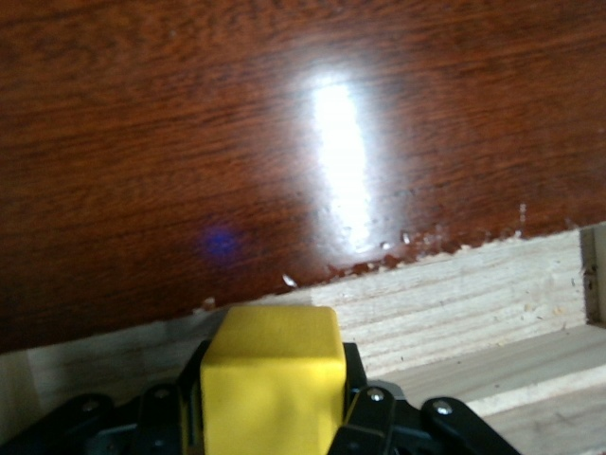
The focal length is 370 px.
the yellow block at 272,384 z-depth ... 12.5 cm
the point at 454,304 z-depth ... 20.0 cm
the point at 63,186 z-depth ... 8.7 cm
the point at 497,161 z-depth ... 10.5 cm
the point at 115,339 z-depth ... 17.3 cm
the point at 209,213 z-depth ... 9.2 cm
